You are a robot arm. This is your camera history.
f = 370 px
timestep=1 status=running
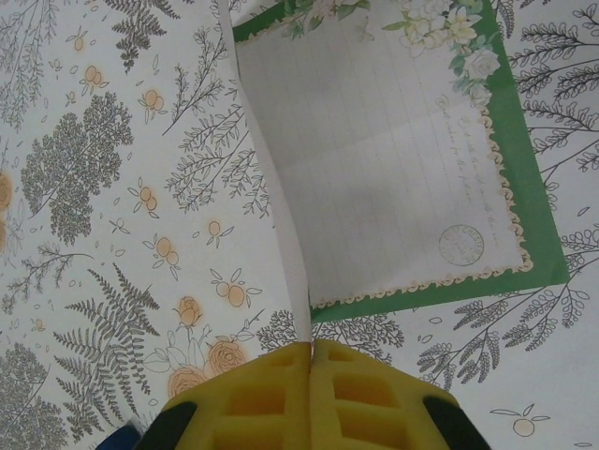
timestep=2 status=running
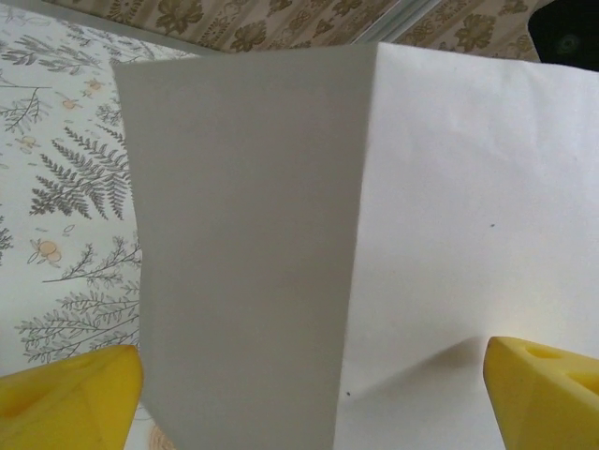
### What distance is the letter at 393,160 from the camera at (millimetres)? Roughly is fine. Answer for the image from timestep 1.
Its depth is about 174 millimeters.

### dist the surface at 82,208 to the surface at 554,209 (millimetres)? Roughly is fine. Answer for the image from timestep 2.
Around 309 millimeters, point to point.

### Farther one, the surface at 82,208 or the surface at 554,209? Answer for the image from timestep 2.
The surface at 82,208 is deeper.

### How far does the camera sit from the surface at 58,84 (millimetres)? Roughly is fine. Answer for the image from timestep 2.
I'd say 323 millimeters.

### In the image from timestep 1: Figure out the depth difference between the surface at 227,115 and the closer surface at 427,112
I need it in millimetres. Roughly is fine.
43 millimeters, approximately.

